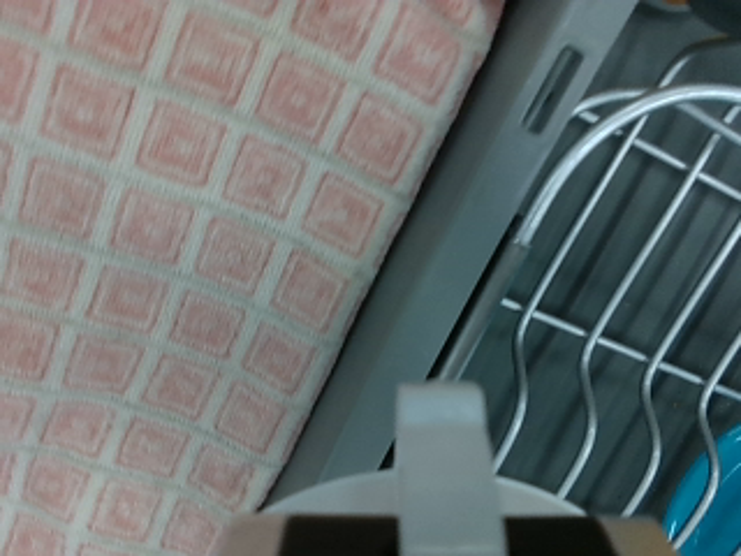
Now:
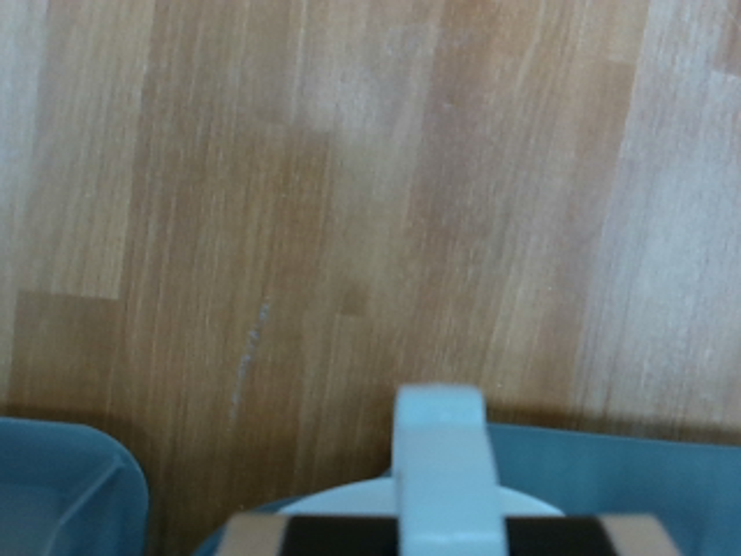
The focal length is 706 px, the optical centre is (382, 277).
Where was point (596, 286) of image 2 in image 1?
out of view
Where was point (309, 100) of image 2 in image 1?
out of view
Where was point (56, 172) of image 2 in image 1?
out of view
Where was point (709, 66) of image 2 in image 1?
out of view
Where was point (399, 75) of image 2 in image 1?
out of view
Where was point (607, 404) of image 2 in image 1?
out of view
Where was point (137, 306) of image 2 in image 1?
out of view
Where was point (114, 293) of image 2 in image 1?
out of view
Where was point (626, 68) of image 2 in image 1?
out of view
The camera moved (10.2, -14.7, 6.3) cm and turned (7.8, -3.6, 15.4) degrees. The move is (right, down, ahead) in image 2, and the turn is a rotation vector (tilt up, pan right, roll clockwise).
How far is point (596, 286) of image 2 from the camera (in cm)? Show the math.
Same point in image 1: out of view, so can't triangulate
Depth ~ 23.6 cm
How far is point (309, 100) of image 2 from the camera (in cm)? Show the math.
Same point in image 1: out of view, so can't triangulate
Depth ~ 20.9 cm
